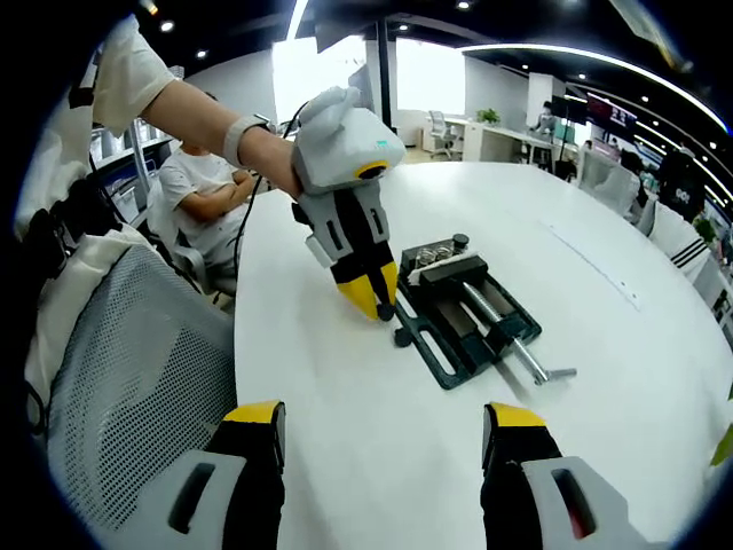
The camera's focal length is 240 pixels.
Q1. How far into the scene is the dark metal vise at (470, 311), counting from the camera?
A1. 22.8 centimetres

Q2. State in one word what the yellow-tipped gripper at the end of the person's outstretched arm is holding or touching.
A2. Vise

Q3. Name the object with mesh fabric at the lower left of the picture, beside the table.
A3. It is a grey mesh-backed chair.

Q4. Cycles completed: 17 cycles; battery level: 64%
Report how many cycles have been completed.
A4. 17 cycles have been completed.

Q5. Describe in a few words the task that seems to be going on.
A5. Handling a bench vise with grippers

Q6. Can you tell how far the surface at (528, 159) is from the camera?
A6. 287.8 centimetres

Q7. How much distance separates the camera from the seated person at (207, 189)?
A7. 73.6 centimetres

